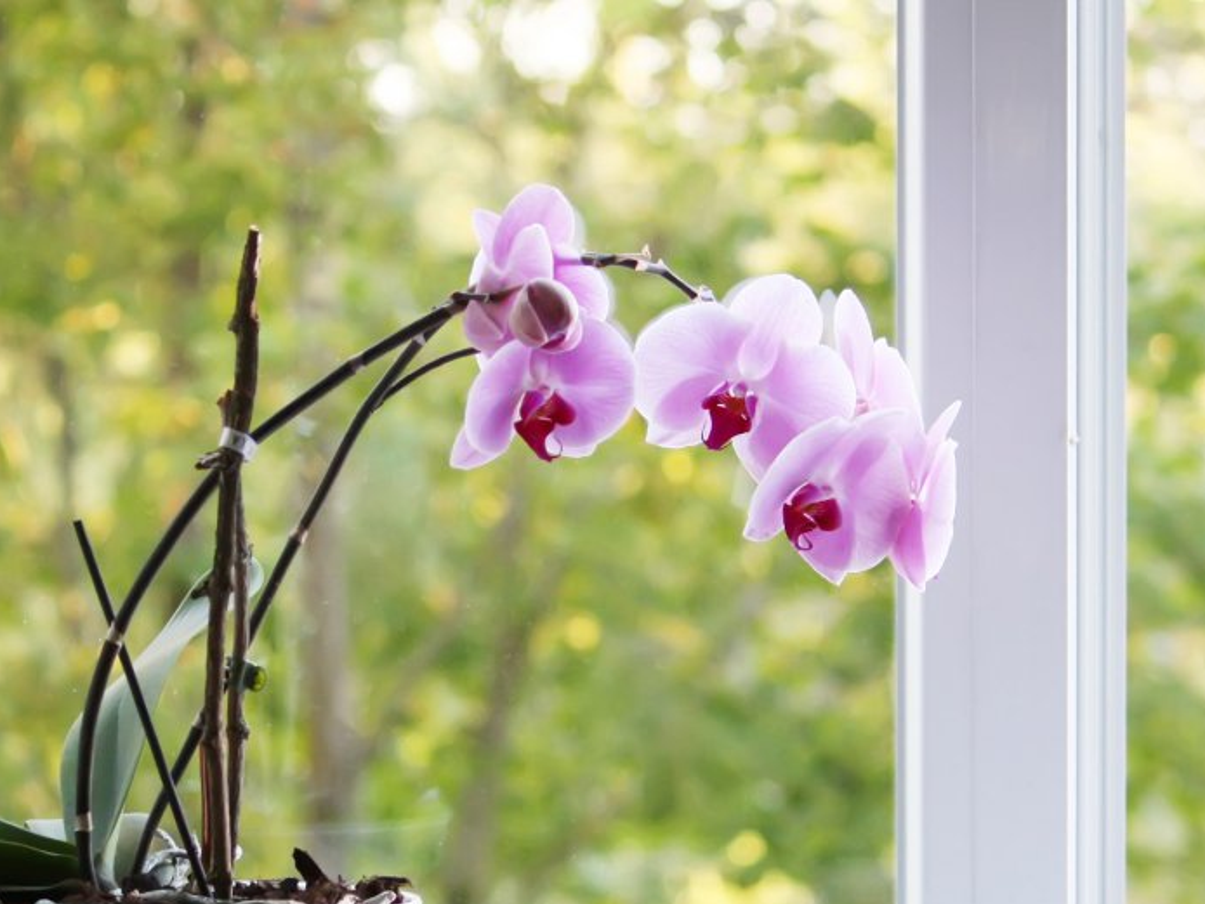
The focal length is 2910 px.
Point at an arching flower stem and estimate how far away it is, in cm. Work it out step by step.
Position in the image: (304, 523)
Edge pixels: (75, 837), (641, 250)
Apparent size = sqrt((641 - 75)^2 + (837 - 250)^2) = 815 px
Physical size ≈ 27.7 cm
Distance from the camera = focal length * physical size / apparent size = 2910 * 27.7 / 815 = 98.9 cm
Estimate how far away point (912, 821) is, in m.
1.132
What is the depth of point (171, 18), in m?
1.165
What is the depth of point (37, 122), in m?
1.167
